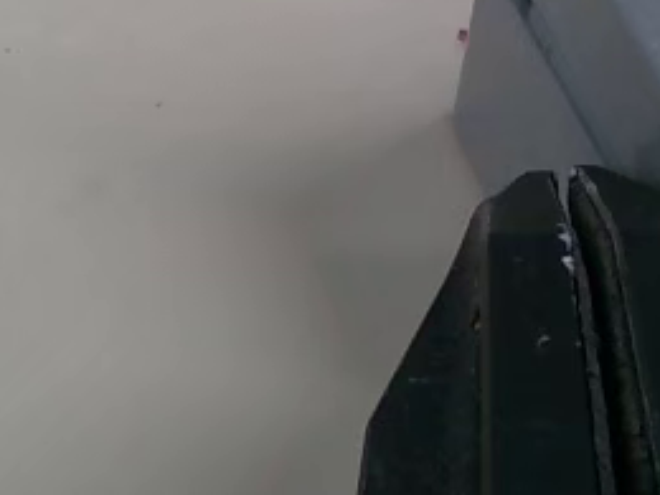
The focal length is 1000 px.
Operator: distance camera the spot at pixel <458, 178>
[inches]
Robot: Roughly 5.4 inches
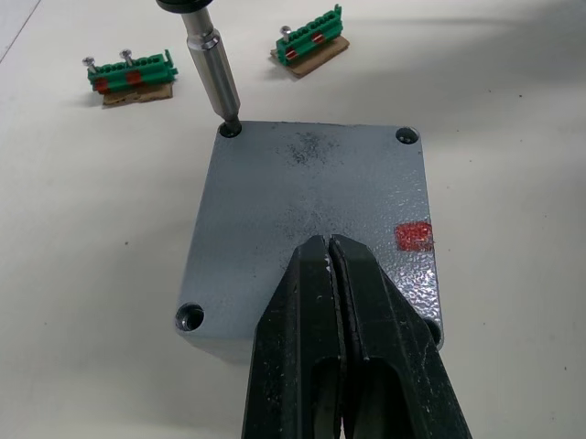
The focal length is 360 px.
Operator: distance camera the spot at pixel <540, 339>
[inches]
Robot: Roughly 5.6 inches
